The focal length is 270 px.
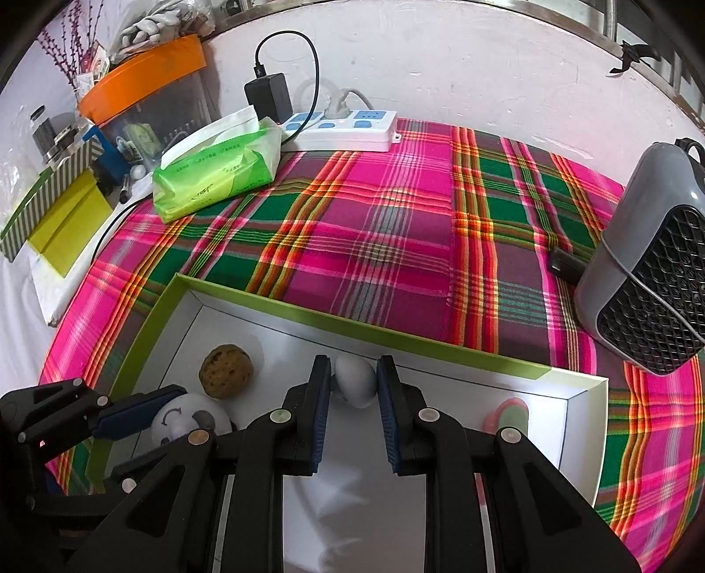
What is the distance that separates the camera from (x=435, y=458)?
0.060 m

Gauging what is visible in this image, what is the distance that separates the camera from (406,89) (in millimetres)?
301

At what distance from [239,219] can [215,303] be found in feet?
0.314

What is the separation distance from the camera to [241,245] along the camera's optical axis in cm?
19.2

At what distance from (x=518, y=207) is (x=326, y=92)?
34.2cm

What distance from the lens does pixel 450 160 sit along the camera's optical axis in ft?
0.794

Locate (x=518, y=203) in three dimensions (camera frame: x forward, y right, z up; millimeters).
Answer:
(199, 151, 83)

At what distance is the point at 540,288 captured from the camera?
150mm

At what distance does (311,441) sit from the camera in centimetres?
7.0

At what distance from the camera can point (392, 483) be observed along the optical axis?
10.1 cm

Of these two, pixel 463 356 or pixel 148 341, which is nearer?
pixel 463 356

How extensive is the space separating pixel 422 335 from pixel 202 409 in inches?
4.74

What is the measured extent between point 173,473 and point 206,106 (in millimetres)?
569

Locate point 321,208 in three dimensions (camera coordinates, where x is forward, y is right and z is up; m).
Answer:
(0.206, -0.023, 0.069)

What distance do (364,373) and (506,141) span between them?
0.348m

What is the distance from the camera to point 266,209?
21.9 cm

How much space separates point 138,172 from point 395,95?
44.9 cm

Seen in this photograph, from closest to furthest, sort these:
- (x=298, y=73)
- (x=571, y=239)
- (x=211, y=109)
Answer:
1. (x=571, y=239)
2. (x=298, y=73)
3. (x=211, y=109)

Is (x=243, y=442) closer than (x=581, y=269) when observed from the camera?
Yes

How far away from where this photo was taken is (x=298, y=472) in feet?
0.211

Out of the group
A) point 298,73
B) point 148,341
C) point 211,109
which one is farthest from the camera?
point 211,109

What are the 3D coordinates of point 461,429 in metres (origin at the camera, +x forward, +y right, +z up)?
(0.069, 0.033, -0.040)
